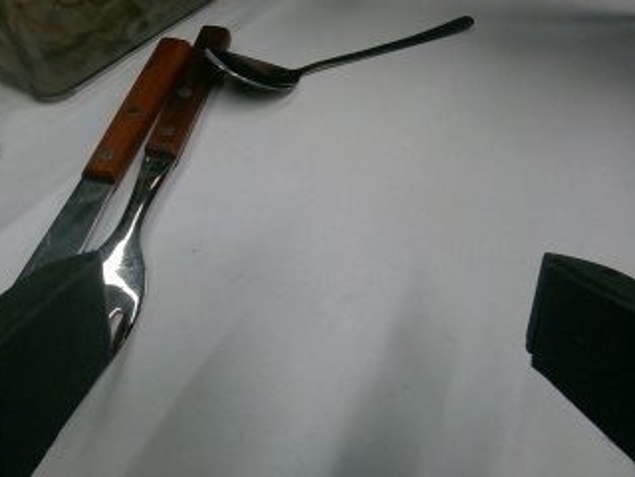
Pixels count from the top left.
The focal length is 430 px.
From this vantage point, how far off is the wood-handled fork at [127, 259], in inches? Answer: 5.5 inches.
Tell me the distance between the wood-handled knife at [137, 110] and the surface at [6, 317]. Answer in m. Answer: 0.134 metres.
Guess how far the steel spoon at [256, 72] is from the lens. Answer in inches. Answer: 7.9 inches.
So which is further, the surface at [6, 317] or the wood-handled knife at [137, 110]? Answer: The wood-handled knife at [137, 110].
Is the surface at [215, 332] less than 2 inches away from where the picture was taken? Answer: No.
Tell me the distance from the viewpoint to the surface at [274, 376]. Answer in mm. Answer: 127 millimetres.
